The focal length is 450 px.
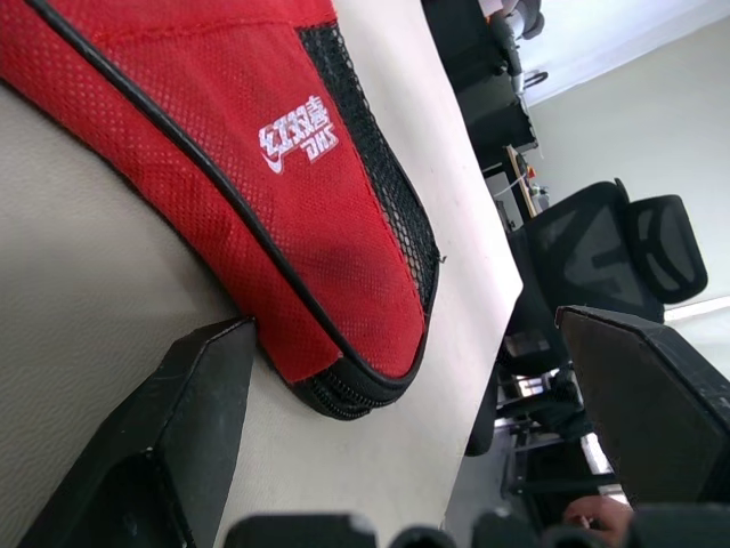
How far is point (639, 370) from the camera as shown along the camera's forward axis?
0.07m

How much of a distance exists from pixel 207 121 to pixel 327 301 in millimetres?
50

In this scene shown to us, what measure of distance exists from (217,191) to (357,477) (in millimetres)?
99

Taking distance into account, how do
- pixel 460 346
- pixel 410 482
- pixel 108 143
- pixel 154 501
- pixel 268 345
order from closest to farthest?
pixel 154 501
pixel 108 143
pixel 268 345
pixel 410 482
pixel 460 346

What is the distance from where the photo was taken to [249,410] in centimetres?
10.5

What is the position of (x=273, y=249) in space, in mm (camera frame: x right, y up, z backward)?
(-20, 6, -100)

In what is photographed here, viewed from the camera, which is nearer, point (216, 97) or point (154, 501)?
point (154, 501)

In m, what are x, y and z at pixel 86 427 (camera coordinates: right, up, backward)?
(-0.045, -0.024, -0.071)

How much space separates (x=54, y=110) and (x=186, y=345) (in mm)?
46

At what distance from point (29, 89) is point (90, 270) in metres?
0.03

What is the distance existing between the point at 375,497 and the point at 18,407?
0.371ft

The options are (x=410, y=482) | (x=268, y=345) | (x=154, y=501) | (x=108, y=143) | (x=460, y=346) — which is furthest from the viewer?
(x=460, y=346)

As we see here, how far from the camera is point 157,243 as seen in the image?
93 millimetres

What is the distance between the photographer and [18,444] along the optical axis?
0.06 meters

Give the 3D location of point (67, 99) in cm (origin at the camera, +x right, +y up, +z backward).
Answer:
(-5.0, 3.0, -7.5)

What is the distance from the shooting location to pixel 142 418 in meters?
0.06

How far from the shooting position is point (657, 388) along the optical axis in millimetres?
69

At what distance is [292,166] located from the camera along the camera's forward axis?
0.379ft

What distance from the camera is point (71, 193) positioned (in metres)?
0.08

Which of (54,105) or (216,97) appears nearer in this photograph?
(54,105)

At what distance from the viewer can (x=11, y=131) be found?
2.91 inches

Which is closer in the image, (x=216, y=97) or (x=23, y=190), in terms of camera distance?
(x=23, y=190)

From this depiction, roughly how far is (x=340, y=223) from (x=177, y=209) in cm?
4.8
